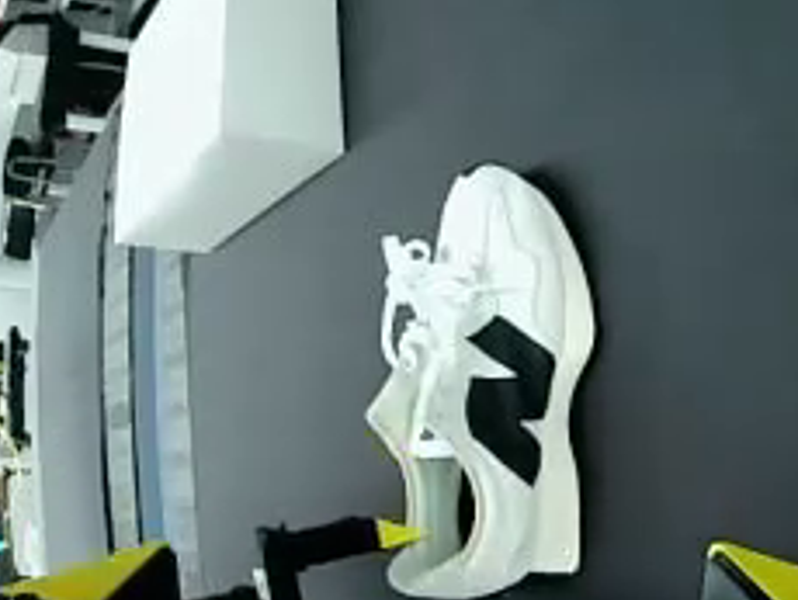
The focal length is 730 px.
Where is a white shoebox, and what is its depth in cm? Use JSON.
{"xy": [234, 116], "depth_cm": 64.9}
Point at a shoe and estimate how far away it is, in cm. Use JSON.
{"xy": [487, 358], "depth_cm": 44.9}
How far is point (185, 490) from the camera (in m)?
1.05
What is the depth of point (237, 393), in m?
0.90
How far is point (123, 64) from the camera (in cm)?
370.9
